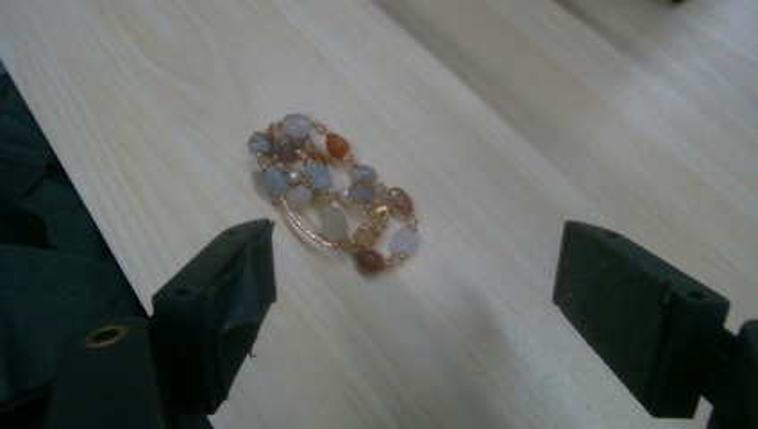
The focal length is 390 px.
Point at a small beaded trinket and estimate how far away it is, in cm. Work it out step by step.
Location: (294, 177)
Endpoints: (263, 133), (404, 256)
Span in the image = √((404 − 263)² + (256 − 133)²) = 187 px
Physical span ≈ 6.9 cm
Distance = focal length × physical span / span in the image = 390 × 6.9 / 187 = 14.4 cm
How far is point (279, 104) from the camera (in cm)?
15.9
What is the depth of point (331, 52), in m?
0.170
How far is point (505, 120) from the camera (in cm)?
15.8
